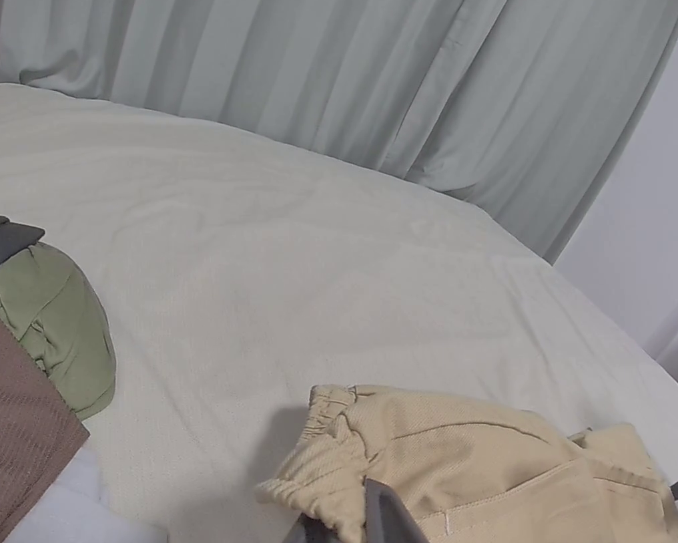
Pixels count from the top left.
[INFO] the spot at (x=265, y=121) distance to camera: 43.3 inches
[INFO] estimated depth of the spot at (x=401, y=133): 50.0 inches
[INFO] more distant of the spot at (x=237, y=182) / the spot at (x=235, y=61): the spot at (x=235, y=61)
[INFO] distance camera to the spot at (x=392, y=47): 42.7 inches
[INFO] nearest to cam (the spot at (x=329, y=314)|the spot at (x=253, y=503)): the spot at (x=253, y=503)
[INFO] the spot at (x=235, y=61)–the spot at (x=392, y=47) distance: 20.6 inches
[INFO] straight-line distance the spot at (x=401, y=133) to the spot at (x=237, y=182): 33.7 inches
